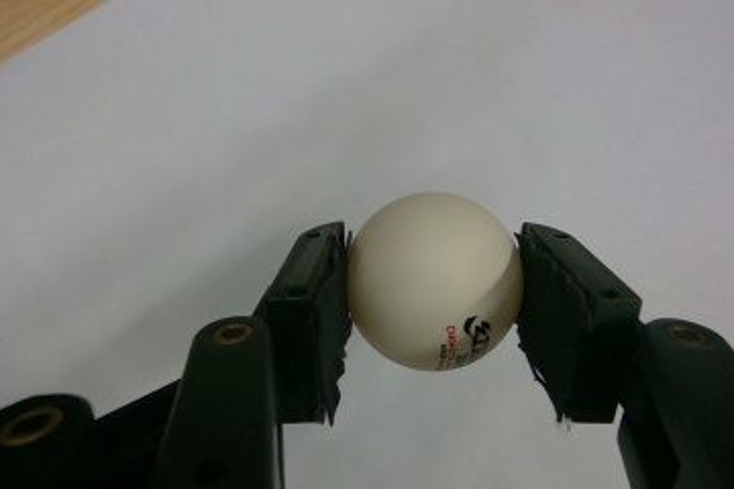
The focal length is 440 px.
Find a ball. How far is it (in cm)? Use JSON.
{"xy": [435, 280], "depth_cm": 8.5}
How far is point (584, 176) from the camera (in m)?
0.23
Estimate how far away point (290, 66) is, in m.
0.23
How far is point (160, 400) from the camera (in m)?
0.07
